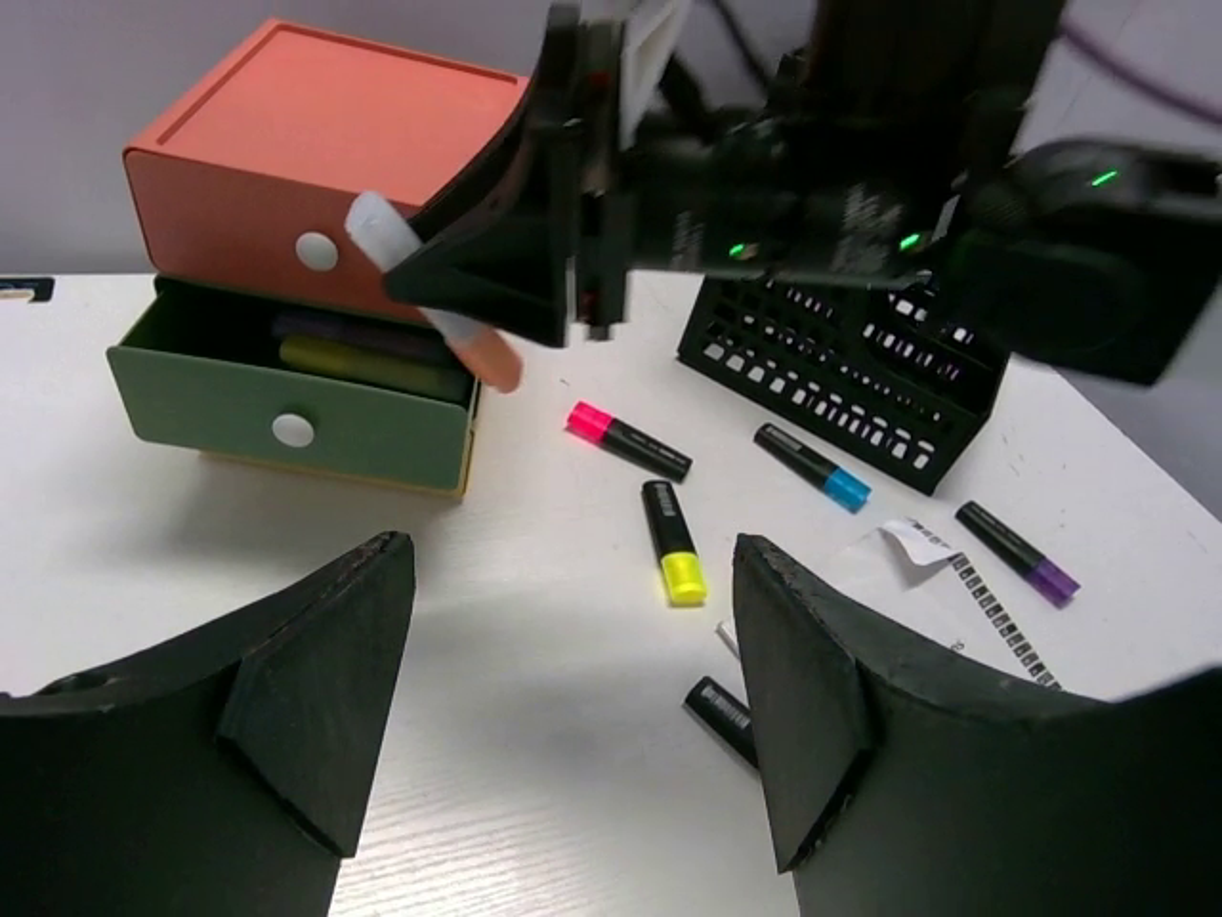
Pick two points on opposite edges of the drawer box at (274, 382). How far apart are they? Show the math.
Actual size ≈ 18.3 cm
Opposite edges: (109, 351), (472, 419)
Size in the image = √((472 − 109)² + (419 − 351)²) = 369 px
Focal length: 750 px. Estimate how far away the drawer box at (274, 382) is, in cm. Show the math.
Depth = focal length × actual size ÷ size in the image = 750 × 18.3 ÷ 369 = 37.2 cm
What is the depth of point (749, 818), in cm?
42.2
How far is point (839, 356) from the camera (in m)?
0.62
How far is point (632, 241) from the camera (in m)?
0.26
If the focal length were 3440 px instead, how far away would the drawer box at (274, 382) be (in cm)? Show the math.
Depth = focal length × actual size ÷ size in the image = 3440 × 18.3 ÷ 369 = 170.6 cm
